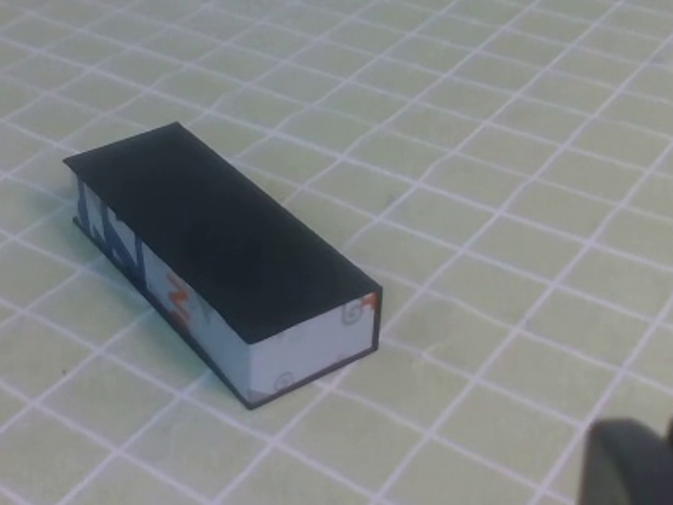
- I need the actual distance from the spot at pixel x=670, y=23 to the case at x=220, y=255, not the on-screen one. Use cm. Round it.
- Roughly 42 centimetres
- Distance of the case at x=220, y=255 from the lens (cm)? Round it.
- Roughly 45 centimetres
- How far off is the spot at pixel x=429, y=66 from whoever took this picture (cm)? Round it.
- Roughly 67 centimetres
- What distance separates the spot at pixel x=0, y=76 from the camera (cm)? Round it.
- Roughly 65 centimetres
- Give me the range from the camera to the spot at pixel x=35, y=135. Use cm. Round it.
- Roughly 59 centimetres
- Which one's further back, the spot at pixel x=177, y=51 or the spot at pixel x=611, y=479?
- The spot at pixel x=177, y=51
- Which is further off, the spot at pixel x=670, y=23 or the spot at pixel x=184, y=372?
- The spot at pixel x=670, y=23
